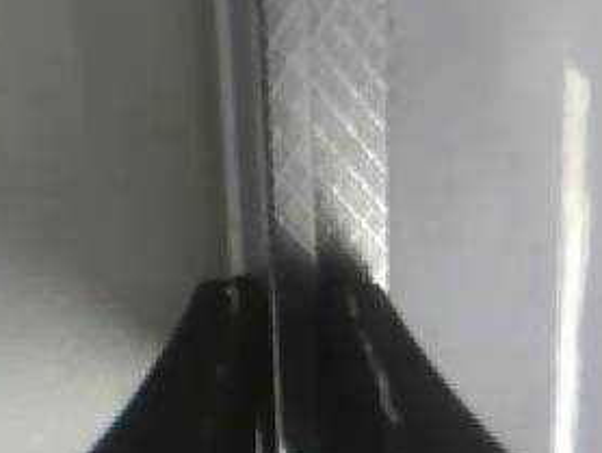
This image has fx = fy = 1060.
range to pixel (533,50): 0.125 meters
depth reading for pixel (120,61): 0.115 meters
pixel (380,233) z distance from camera: 0.122 meters
farther target (pixel (486,408), pixel (137,14)): Pixel (486,408)
camera-to-pixel (113,393) distance: 0.135 meters
pixel (380,233) distance from pixel (156,302): 0.029 meters
pixel (156,302) depth (from camera): 0.130 meters
